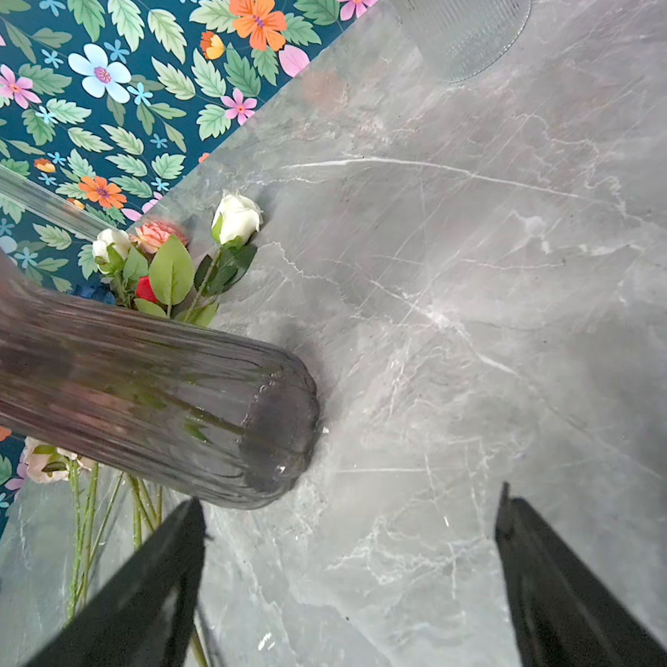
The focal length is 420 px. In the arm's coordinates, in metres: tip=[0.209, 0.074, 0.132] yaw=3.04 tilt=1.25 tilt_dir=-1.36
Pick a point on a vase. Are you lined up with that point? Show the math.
Vase: at (181, 403)
Where the gripper would land if lowered vertically: (552, 564)
Offset right in the image ≈ -0.145 m
Offset up in the image ≈ 0.074 m
Image right, in the arm's axes = (cos(yaw), sin(yaw)) = (cos(3.04), sin(3.04)) = (-0.995, 0.101)
Image up, in the arm's axes = (-sin(yaw), cos(yaw)) = (-0.101, -0.995)
Move = offset right · image right + offset up · image up = -0.145 · (-0.995, 0.101) + 0.074 · (-0.101, -0.995) = (0.137, -0.088) m
Target = tip + move = (0.209, 0.074) + (0.137, -0.088) = (0.346, -0.014) m
Distance to move = √(0.137² + (-0.088)²) = 0.163 m
Lined up (within 0.02 m)? 0.163 ≥ 0.02, so no
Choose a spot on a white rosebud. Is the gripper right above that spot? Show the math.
White rosebud: at (240, 213)
Where the gripper would land if lowered vertically: (552, 564)
Offset right in the image ≈ -0.215 m
Offset up in the image ≈ 0.302 m
Image right, in the arm's axes = (cos(yaw), sin(yaw)) = (cos(3.04), sin(3.04)) = (-0.995, 0.101)
Image up, in the arm's axes = (-sin(yaw), cos(yaw)) = (-0.101, -0.995)
Move = offset right · image right + offset up · image up = -0.215 · (-0.995, 0.101) + 0.302 · (-0.101, -0.995) = (0.183, -0.322) m
Target = tip + move = (0.209, 0.074) + (0.183, -0.322) = (0.392, -0.248) m
Distance to move = √(0.183² + (-0.322)²) = 0.370 m
Lined up (within 0.02 m)? 0.370 ≥ 0.02, so no
